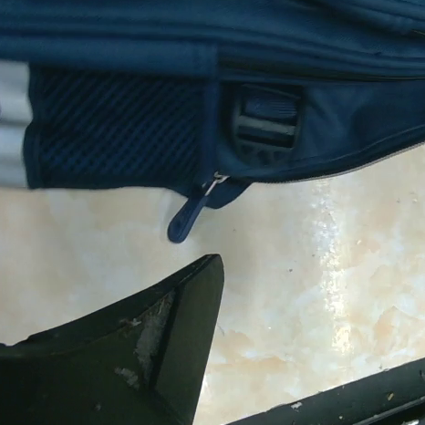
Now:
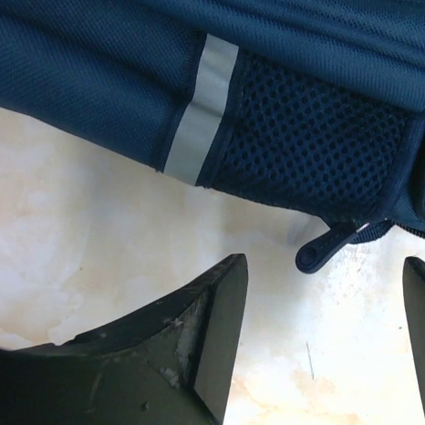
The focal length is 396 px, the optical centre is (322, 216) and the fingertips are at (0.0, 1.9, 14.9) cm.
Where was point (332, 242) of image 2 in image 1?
[190, 210]
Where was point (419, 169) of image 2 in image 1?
[227, 124]
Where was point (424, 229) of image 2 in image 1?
[259, 174]
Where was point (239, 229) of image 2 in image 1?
[110, 224]
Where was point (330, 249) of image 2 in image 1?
[189, 216]
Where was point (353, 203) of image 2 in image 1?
[172, 167]
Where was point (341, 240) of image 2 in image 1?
[195, 206]
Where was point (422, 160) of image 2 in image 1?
[227, 116]
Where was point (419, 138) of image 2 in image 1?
[216, 98]
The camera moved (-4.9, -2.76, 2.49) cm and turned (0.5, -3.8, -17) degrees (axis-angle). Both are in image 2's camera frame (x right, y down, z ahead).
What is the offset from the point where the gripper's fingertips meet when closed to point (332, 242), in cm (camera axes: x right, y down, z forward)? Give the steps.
Same point in image 1: (190, 210)
Lens distortion: small
With the camera's turn undone = (190, 210) rotated by (-0.5, 3.8, 17) degrees = (225, 180)
Shift in x = 225 - 332 = -107 px
Pixels from centre = 225 - 322 = -97 px
Depth = (focal length * move right - pixels from centre * move ahead) / shift = (396 * (-4.9) - (-97) * 2.49) / (-107) = (-1940.4 - (-241.53)) / (-107) = -1698.87 / (-107) = 15.9 cm
Right of the camera = (x - centre x) * depth / focal length = (332 - 322) * 15.9 / 396 = 0.4 cm
Down from the camera = (y - centre y) * depth / focal length = (242 - 216) * 15.9 / 396 = 1.0 cm
Offset = (right, down, depth) - fingertips = (0.4, 1.0, 15.9) - (0.0, 1.9, 14.9) = (0.4, -0.9, 1.0) cm
Would the fingertips close on that exact spot? maybe
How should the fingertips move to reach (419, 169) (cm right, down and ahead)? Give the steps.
Same point in image 1: (227, 124)
Lens distortion: small
With the camera's turn undone = (227, 124) rotated by (-0.5, 3.8, 17) degrees = (284, 109)
Shift in x = 284 - 419 = -135 px
Pixels from centre = 284 - 322 = -38 px
Depth = (focal length * move right - pixels from centre * move ahead) / shift = (396 * (-4.9) - (-38) * 2.49) / (-135) = (-1940.4 - (-94.62)) / (-135) = -1845.78 / (-135) = 13.7 cm
Right of the camera = (x - centre x) * depth / focal length = (419 - 322) * 13.7 / 396 = 3.4 cm
Down from the camera = (y - centre y) * depth / focal length = (169 - 216) * 13.7 / 396 = -1.6 cm
Offset = (right, down, depth) - fingertips = (3.4, -1.6, 13.7) - (0.0, 1.9, 14.9) = (3.4, -3.5, -1.2) cm
Would the fingertips close on that exact spot? no
